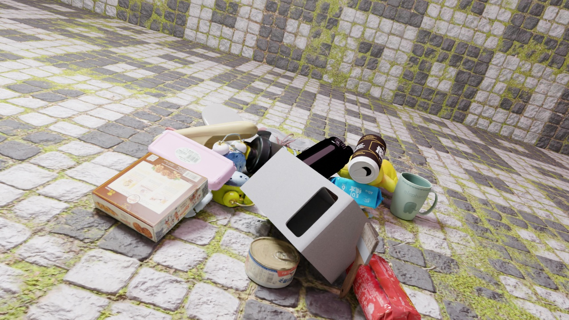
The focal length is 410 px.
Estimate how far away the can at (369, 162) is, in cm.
97.2
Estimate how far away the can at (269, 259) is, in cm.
67.7
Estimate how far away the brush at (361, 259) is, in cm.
64.1
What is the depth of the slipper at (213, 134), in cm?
97.0
